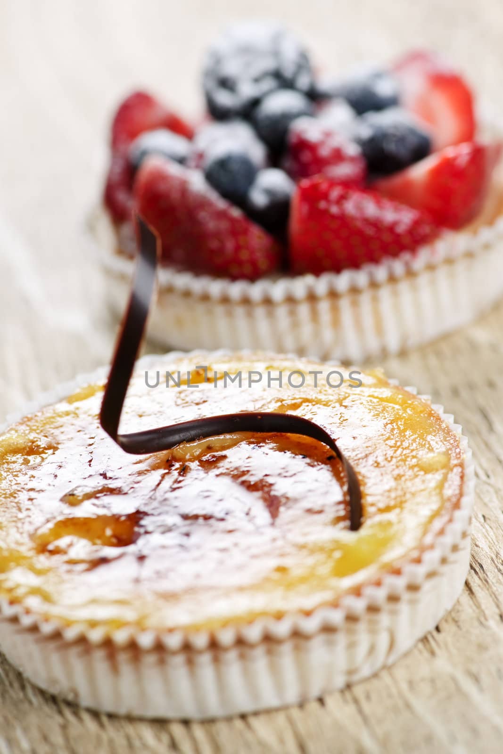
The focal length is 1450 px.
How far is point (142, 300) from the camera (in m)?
0.224
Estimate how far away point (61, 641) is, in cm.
20.9
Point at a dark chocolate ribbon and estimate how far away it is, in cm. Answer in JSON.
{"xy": [194, 425], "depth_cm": 22.9}
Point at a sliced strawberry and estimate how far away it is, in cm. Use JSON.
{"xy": [201, 223], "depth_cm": 28.7}
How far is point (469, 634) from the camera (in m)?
0.220
